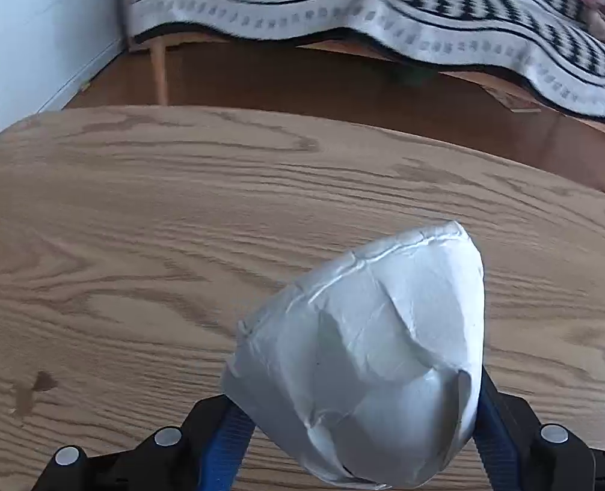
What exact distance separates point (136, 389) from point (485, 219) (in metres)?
0.275

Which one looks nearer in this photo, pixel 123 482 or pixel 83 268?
pixel 123 482

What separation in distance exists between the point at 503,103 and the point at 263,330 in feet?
5.334

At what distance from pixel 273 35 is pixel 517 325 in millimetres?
854

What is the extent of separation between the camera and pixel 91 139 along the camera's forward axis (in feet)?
1.027

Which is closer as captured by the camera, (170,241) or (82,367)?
(82,367)

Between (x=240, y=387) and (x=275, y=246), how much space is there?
161 millimetres

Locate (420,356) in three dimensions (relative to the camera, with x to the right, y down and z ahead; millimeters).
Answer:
(27, 26, 80)

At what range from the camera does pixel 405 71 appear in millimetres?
1240

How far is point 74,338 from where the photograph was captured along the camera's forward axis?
196 millimetres

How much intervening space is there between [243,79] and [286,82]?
0.519 feet

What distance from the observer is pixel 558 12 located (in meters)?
0.909

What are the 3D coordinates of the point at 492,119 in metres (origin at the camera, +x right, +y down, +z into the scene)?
(0.700, -0.493, 1.214)

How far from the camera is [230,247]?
0.241m

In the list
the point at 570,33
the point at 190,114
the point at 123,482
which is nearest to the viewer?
the point at 123,482

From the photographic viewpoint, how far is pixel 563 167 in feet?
3.565

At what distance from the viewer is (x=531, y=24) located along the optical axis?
26.54 inches

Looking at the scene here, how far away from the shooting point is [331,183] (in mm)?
281

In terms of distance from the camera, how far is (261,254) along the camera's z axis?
0.783 feet

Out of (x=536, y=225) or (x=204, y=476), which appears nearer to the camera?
(x=204, y=476)

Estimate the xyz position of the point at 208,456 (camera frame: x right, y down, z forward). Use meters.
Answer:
(-0.023, 0.046, 0.072)

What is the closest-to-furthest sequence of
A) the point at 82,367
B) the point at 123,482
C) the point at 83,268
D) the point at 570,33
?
the point at 123,482
the point at 82,367
the point at 83,268
the point at 570,33

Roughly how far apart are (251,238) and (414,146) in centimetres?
17.6
